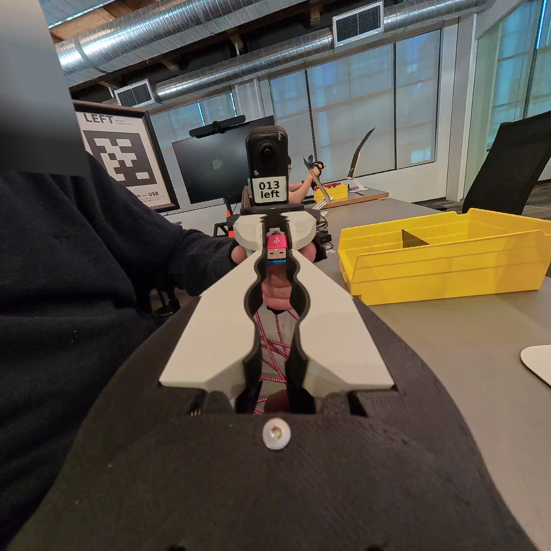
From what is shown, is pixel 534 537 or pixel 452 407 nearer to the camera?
pixel 452 407

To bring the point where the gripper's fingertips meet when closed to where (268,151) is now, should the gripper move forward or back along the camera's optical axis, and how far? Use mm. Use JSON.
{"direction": "forward", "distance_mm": 95}

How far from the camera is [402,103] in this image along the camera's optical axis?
4245 mm

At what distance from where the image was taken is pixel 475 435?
7.70 inches

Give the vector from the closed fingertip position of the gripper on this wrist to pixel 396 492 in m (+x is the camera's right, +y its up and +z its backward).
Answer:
(0.021, -0.054, 0.111)

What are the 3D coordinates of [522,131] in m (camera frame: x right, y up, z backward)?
(1.045, 0.608, -0.978)

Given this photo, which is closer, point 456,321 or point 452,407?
point 452,407

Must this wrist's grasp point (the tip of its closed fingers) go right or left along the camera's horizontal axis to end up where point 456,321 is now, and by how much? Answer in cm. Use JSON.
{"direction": "right", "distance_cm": 25.9}

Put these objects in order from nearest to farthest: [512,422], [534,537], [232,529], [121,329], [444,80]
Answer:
[232,529]
[534,537]
[512,422]
[121,329]
[444,80]

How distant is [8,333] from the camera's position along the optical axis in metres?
0.21

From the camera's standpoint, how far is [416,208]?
118.8 cm

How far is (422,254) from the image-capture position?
35.4 cm

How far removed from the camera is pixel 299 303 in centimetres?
10.1

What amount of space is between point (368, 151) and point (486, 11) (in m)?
2.18

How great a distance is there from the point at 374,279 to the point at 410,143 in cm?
540.1

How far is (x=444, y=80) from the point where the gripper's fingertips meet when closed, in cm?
588.5

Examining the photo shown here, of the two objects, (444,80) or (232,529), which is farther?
(444,80)

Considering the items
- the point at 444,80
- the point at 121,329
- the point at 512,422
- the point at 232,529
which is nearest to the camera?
the point at 232,529

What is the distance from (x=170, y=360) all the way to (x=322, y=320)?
52 mm

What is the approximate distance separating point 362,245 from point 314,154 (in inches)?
193.29

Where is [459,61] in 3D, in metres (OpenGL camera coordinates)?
(3.023, 3.529, -3.808)

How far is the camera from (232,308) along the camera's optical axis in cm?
8.9

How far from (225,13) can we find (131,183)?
10.413 feet

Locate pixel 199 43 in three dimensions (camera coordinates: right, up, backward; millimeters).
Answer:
(-1135, 3461, -3444)

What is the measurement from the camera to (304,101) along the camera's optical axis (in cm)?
444.6

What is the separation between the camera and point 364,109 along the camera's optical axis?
14.336ft

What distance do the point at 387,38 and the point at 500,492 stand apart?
5.78 m
